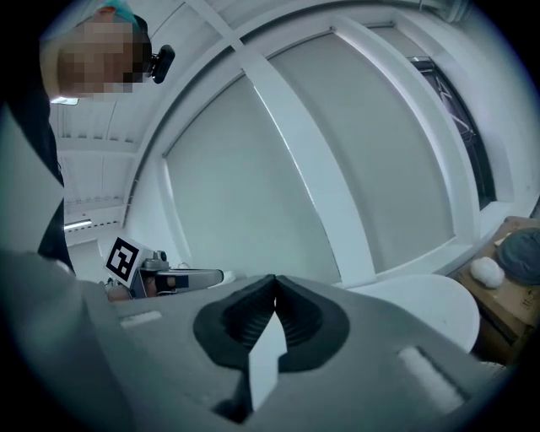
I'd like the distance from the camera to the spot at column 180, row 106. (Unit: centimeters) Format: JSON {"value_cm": 105.6}
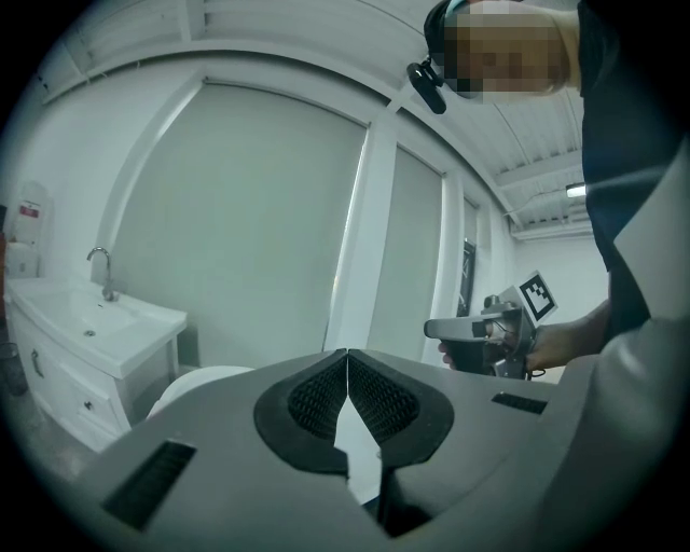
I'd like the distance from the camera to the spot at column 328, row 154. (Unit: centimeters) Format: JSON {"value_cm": 109.8}
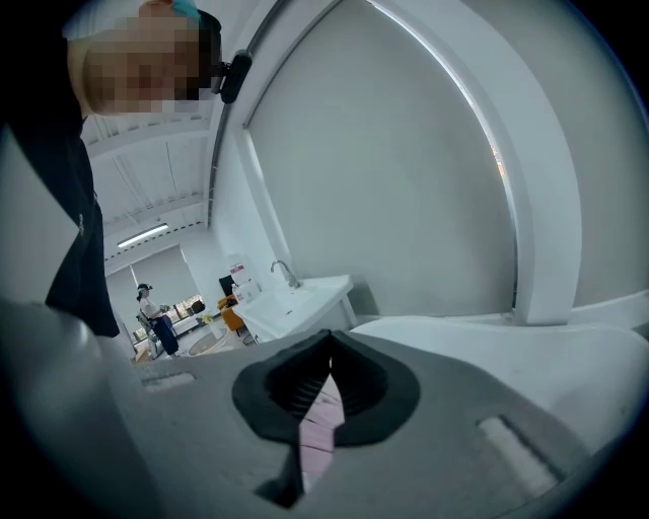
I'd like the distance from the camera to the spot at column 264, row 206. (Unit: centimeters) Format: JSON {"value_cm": 139.6}
